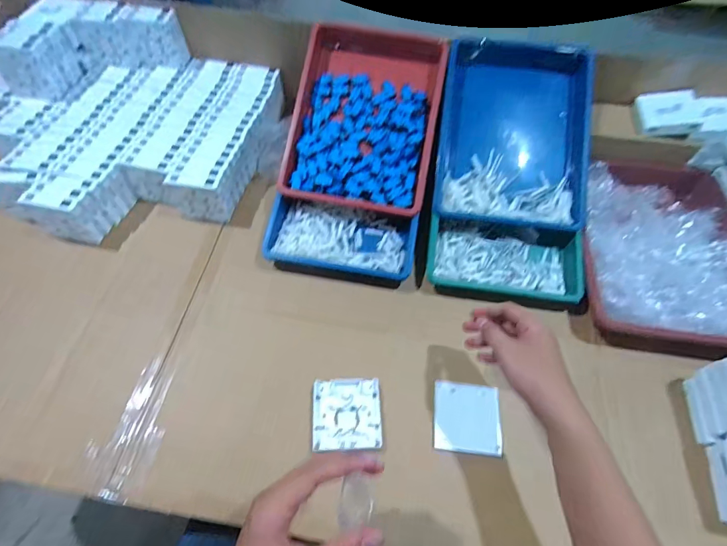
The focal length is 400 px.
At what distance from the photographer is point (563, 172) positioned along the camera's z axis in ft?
2.165

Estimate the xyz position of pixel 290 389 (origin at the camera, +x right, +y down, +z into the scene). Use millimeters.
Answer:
(-107, 172, 584)

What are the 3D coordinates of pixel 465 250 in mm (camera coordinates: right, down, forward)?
(167, -37, 643)

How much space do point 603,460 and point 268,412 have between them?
41.0cm

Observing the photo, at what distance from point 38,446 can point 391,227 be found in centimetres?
57.2

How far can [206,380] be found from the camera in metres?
0.552

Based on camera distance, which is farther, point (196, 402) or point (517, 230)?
point (517, 230)

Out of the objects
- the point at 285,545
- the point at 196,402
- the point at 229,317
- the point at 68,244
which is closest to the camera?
the point at 285,545

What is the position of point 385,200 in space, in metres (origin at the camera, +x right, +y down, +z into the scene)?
(0.035, -0.119, 0.647)

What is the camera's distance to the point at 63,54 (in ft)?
2.333

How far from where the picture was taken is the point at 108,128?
69.4 centimetres

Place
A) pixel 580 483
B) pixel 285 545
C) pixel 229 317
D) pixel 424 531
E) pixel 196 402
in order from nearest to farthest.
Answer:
pixel 285 545, pixel 580 483, pixel 424 531, pixel 196 402, pixel 229 317

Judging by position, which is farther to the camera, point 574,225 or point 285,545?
point 574,225

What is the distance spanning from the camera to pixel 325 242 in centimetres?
65.0

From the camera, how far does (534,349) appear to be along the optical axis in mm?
435

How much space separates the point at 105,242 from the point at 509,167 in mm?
690

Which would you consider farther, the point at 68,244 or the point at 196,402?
the point at 68,244

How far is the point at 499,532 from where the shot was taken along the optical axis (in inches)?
20.51

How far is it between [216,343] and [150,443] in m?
0.148

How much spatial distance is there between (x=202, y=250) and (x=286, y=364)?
0.245 meters

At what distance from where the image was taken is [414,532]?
458mm

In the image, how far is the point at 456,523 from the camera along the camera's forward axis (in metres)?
0.467

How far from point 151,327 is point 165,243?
15.8 cm
